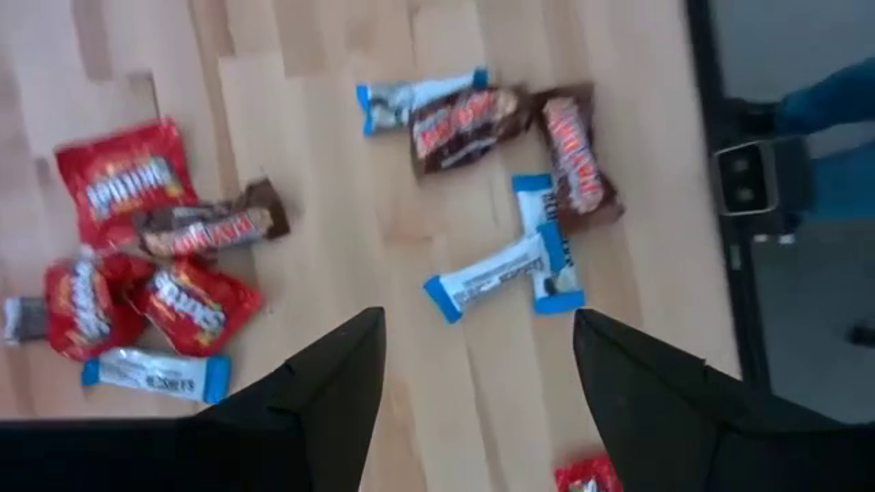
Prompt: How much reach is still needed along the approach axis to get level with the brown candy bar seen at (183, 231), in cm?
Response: 16.8 centimeters

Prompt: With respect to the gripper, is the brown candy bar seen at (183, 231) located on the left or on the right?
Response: Left

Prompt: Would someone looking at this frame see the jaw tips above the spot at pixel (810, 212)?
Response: No

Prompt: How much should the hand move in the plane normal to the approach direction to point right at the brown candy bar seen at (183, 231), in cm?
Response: 17.3 centimeters left / 2.8 centimeters down

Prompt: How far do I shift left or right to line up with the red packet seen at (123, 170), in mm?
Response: 218 millimeters left

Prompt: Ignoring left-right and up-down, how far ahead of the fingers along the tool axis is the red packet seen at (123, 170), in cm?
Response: 19.0 centimeters

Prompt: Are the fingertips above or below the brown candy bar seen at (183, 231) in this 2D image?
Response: Below

